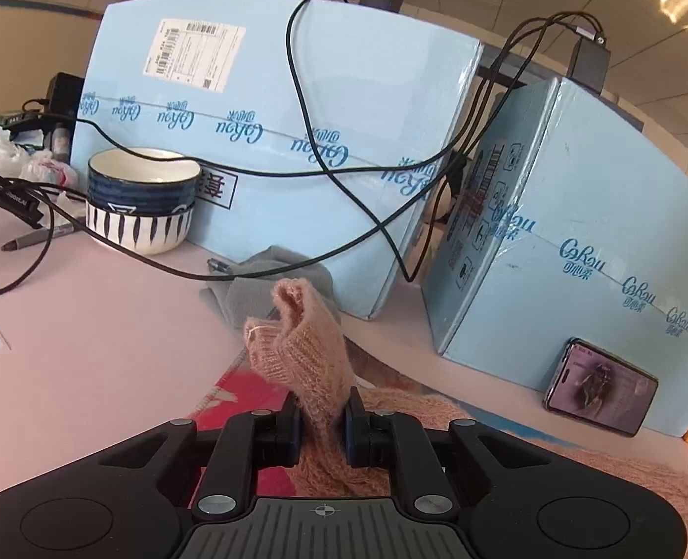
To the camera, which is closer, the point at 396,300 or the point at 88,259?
the point at 88,259

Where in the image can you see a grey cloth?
(275,282)

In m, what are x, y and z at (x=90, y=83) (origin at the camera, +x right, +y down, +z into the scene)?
(-0.335, -0.274, 0.358)

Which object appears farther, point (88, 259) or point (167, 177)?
point (167, 177)

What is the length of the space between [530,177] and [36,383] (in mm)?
369

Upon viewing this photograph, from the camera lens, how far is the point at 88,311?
21.5cm

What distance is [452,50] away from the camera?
0.253m

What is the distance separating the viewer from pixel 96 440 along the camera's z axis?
13.5 centimetres

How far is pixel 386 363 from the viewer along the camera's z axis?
11.48 inches

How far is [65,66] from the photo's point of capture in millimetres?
1233

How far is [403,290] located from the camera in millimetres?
453

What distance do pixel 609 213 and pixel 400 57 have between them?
226mm

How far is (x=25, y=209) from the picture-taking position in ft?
0.769

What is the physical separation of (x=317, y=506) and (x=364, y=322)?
287 millimetres

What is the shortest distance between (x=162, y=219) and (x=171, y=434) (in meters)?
0.256

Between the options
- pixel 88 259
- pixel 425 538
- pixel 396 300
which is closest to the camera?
pixel 425 538

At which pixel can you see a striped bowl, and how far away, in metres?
(143,203), 0.273 metres

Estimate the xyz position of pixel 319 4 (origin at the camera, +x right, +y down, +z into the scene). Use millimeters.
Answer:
(-19, -253, 268)

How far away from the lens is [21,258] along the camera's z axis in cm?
23.1
